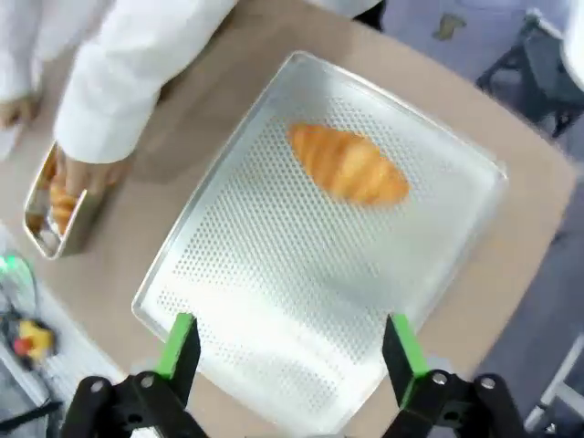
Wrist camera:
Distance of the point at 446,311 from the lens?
338 millimeters.
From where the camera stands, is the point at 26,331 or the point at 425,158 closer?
The point at 425,158.
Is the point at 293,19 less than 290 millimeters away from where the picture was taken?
No.
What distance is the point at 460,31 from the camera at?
1203 millimeters.
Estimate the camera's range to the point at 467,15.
1198 millimeters.
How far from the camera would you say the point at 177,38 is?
221 millimeters.
